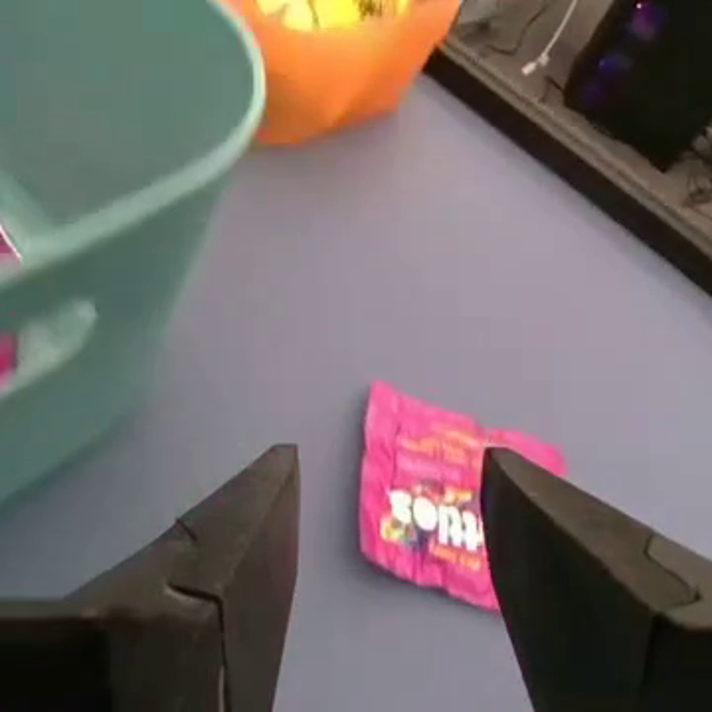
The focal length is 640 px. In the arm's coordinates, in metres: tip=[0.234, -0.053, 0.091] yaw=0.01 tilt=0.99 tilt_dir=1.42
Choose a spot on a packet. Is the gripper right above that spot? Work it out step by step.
Packet: at (449, 517)
Going straight down, the gripper lands at: (292, 612)
Error right in the image ~ 0.052 m
Error up in the image ~ 0.033 m
Image right, in the arm's axes = (cos(yaw), sin(yaw)) = (cos(0.01), sin(0.01)) = (1.000, 0.010)
Image up, in the arm's axes = (-sin(yaw), cos(yaw)) = (-0.010, 1.000)
Move = error right * image right + error up * image up = 0.052 * (1.000, 0.010) + 0.033 * (-0.010, 1.000) = (0.052, 0.034) m
New position = tip + move = (0.234, -0.053) + (0.052, 0.034) = (0.286, -0.019) m
Distance to move = sqrt(0.052**2 + 0.034**2) = 0.062 m
Lined up (within 0.02 m)? 0.062 >= 0.02, so no
